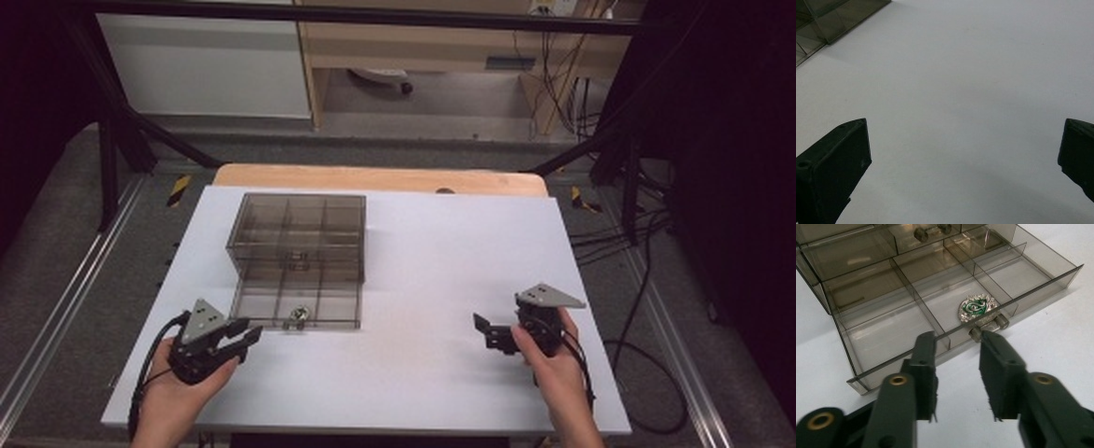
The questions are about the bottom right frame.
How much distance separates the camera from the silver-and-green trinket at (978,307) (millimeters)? 196 mm.
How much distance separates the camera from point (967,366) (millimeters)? 168 mm.
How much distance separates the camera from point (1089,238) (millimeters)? 273 mm.
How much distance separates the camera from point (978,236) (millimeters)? 265 mm.
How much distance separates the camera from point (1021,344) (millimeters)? 180 mm.
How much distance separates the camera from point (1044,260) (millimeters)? 239 mm.
